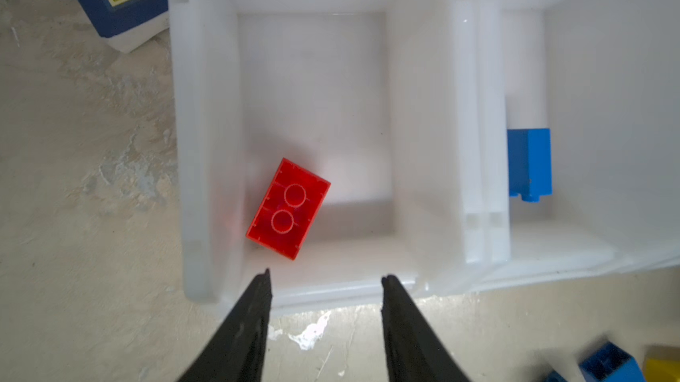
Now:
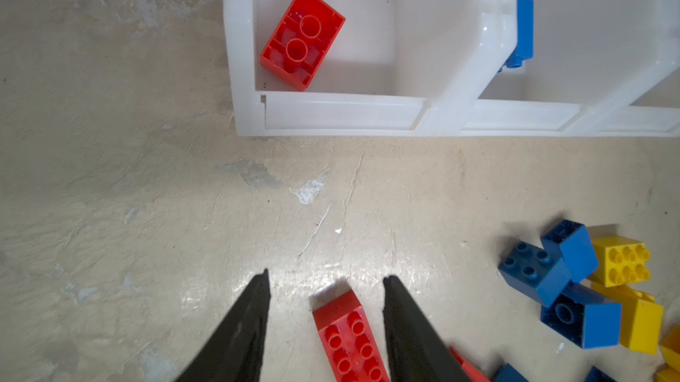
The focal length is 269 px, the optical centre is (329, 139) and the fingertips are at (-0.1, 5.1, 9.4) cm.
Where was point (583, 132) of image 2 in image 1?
[622, 273]
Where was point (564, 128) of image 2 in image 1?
[598, 269]
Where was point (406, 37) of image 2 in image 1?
[402, 178]
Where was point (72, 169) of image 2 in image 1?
[92, 336]
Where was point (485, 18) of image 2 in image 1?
[470, 235]
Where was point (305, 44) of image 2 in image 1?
[290, 214]
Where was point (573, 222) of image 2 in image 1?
[620, 349]
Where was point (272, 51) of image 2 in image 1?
[258, 228]
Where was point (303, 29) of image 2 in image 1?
[287, 199]
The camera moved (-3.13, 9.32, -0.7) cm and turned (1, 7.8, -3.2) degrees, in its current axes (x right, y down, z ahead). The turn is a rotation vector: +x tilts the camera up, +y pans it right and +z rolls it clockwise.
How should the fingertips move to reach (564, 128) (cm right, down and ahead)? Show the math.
Match in image 1: (598, 269)
Lens distortion: small
Corrected for the turn = (598, 269) rotated by (-1, -7.8, 3.2) degrees = (528, 272)
Shift in y = 272 − 128 = 144 px
Pixels from centre = 272 − 139 = 133 px
Depth = (focal length × move down − pixels from centre × move ahead) ÷ shift = (269 × 9.32 − 133 × (-0.7)) ÷ 144 = (2507.08 − (-93.1)) ÷ 144 = 2600.18 ÷ 144 = 18.1 cm
Right of the camera = (x − centre x) × depth ÷ focal length = (564 − 329) × 18.1 ÷ 269 = 15.8 cm
Down from the camera = (y − centre y) × depth ÷ focal length = (128 − 139) × 18.1 ÷ 269 = -0.7 cm
Offset = (right, down, depth) − fingertips = (15.8, -0.7, 18.1) − (-0.1, 5.1, 9.4) = (15.9, -5.8, 8.7) cm
Is that point where the fingertips would close? no
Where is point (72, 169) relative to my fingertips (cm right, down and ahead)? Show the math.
Match in image 1: (92, 336)
Lens distortion: small
Corrected for the turn = (92, 336) rotated by (-1, -7.8, 3.2) degrees = (0, 357)
Shift in y = 357 − 169 = 188 px
Pixels from centre = 357 − 139 = 218 px
Depth = (focal length × move down − pixels from centre × move ahead) ÷ shift = (269 × 9.32 − 218 × (-0.7)) ÷ 188 = (2507.08 − (-152.6)) ÷ 188 = 2659.68 ÷ 188 = 14.1 cm
Right of the camera = (x − centre x) × depth ÷ focal length = (72 − 329) × 14.1 ÷ 269 = -13.5 cm
Down from the camera = (y − centre y) × depth ÷ focal length = (169 − 139) × 14.1 ÷ 269 = 1.6 cm
Offset = (right, down, depth) − fingertips = (-13.5, 1.6, 14.1) − (-0.1, 5.1, 9.4) = (-13.4, -3.5, 4.7) cm
Is that point where the fingertips would close? no
